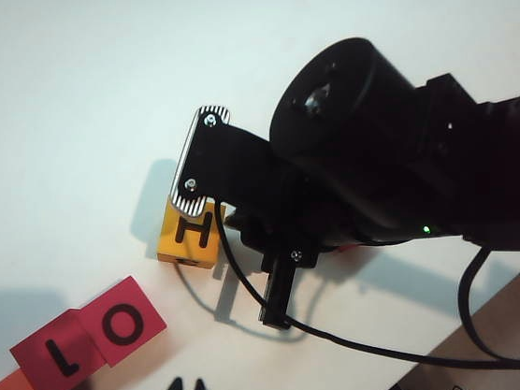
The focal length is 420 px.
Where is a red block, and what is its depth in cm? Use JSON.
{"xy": [57, 357], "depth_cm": 32.0}
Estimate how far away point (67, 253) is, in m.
0.385
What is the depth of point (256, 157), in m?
0.270
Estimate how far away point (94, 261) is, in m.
0.386
